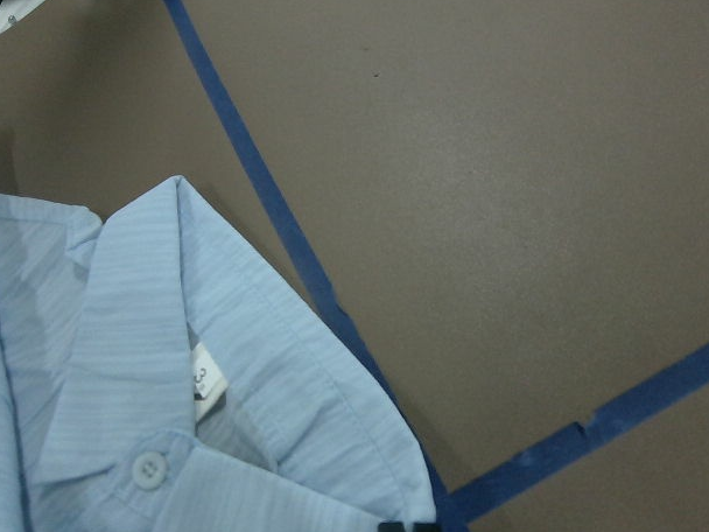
1. Work out how far pixel (436,116) is from the camera's viewpoint.
246 mm
2. What depth would a depth sensor at the camera report for pixel (622,121)?
221 mm
3. What's the depth to pixel (315,170)?
249 mm
4. Say the depth of pixel (67,61).
343 mm
5. Depth reading at pixel (448,267)?
209 mm
6. If I'm looking through this camera, how far away is pixel (385,183)?
236 mm
7. How far is pixel (448,267) located from pixel (315,170)?
81 mm
